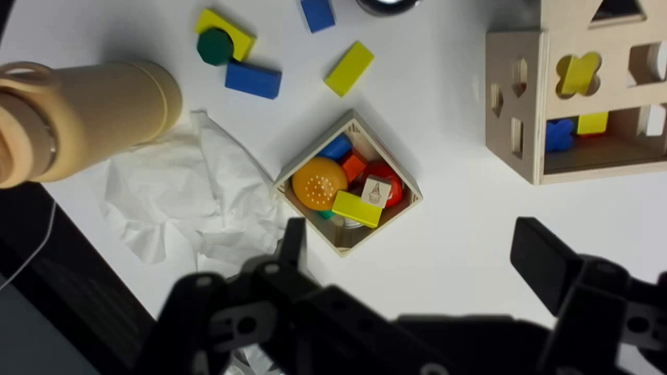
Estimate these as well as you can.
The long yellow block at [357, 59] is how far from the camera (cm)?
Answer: About 45.3 cm.
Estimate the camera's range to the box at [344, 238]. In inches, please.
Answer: About 20.3 in.
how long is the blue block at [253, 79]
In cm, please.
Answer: About 6.3 cm.
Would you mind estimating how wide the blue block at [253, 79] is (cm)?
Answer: About 3.1 cm.
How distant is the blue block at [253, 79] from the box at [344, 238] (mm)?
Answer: About 233 mm.
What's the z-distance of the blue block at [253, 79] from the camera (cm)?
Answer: About 44.9 cm.
